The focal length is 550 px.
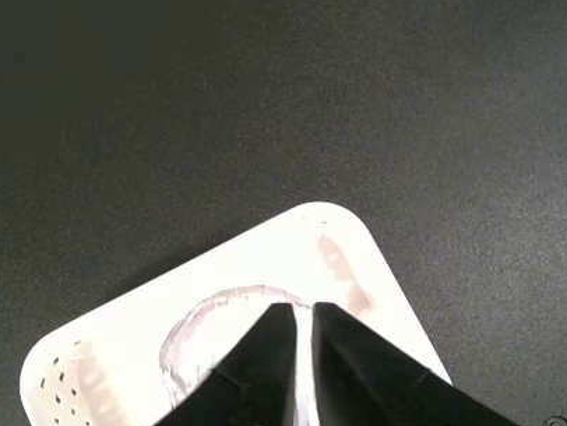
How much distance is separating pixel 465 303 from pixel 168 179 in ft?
0.615

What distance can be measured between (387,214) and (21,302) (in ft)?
0.724

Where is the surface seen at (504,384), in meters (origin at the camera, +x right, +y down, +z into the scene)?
(0.123, 0.096, 0.314)

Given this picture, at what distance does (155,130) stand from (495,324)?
0.229 m

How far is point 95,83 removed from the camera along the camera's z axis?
1.096ft

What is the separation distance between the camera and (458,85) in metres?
0.347

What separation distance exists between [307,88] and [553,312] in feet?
0.635

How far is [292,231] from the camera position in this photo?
1.051ft

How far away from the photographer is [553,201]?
33.6 cm

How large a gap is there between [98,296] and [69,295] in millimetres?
17

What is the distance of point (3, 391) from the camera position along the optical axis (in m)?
0.297

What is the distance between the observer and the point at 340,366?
8.0 cm

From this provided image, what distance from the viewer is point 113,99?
333 mm

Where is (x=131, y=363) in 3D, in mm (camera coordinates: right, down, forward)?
(-87, 86, 305)

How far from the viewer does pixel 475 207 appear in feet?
1.092

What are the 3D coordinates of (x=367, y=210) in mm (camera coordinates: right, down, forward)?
(49, -1, 330)

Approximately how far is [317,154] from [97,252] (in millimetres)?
144

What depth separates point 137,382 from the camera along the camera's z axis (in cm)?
30.2
